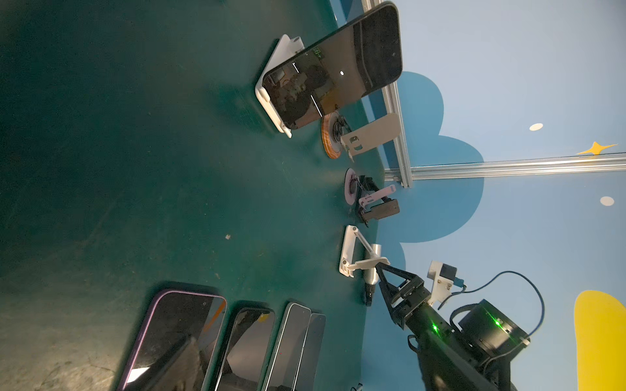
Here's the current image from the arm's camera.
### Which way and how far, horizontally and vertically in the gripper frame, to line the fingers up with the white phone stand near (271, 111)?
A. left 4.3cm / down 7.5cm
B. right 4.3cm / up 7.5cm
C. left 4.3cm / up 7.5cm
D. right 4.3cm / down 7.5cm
C.

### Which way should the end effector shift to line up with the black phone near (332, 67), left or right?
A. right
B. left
A.

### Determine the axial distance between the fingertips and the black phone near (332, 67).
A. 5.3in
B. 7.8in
B.

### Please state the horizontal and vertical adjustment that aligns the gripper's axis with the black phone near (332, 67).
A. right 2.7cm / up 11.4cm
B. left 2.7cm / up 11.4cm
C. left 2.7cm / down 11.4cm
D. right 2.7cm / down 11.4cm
A.

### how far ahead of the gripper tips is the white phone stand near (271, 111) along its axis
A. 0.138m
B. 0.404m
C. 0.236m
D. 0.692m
C.

